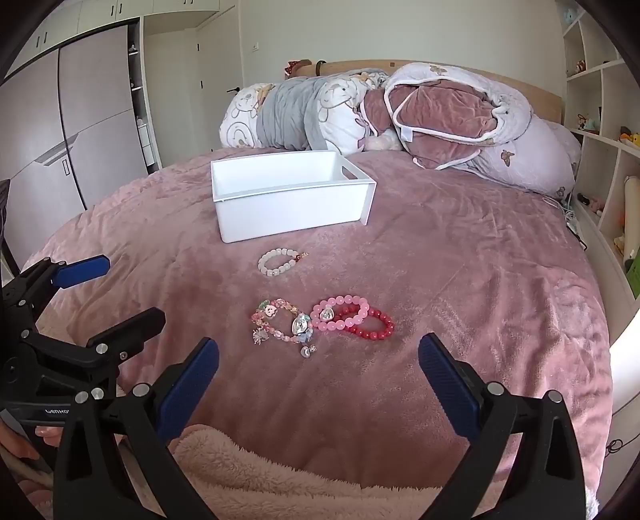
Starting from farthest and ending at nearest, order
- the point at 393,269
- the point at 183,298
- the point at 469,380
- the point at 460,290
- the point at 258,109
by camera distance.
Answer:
the point at 258,109 → the point at 393,269 → the point at 460,290 → the point at 183,298 → the point at 469,380

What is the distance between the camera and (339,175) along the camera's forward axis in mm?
553

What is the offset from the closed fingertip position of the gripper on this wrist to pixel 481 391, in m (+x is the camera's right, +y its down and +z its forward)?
(0.054, 0.006, -0.067)

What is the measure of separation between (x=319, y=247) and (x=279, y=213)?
0.299 feet

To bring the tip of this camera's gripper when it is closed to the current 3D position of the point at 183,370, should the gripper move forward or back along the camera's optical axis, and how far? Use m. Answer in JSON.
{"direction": "back", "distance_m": 0.053}

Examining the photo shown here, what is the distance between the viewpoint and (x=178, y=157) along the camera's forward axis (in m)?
2.373

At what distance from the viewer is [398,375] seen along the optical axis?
0.792 feet

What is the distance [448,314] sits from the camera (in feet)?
0.994

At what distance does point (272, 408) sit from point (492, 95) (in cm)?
121.7

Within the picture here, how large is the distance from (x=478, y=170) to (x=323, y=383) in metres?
1.008

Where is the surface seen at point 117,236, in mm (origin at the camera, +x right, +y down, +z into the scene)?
(-579, -87, 525)

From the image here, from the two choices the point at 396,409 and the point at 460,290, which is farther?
the point at 460,290

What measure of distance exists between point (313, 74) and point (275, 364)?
178.6cm

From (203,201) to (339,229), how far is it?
418 millimetres

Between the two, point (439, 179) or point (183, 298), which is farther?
point (439, 179)

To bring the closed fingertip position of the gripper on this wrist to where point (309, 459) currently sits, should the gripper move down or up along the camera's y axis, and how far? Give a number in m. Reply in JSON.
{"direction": "down", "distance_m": 0.144}

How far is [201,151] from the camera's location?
2633 mm

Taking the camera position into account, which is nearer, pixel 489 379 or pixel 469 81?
pixel 489 379

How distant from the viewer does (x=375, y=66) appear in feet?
3.659

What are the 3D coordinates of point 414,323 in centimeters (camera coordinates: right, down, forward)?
(12.2, 7.4, 29.5)

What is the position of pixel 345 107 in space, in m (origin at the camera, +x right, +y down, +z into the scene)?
(0.090, -0.563, 0.739)

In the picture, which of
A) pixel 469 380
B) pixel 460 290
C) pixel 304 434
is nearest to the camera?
pixel 469 380

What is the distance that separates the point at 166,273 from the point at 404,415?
0.377 m

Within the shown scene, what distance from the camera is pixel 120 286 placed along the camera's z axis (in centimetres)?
32.0

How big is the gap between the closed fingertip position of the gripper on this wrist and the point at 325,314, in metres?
0.195

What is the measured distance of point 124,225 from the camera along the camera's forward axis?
0.583 m

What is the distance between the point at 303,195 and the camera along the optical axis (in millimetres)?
404
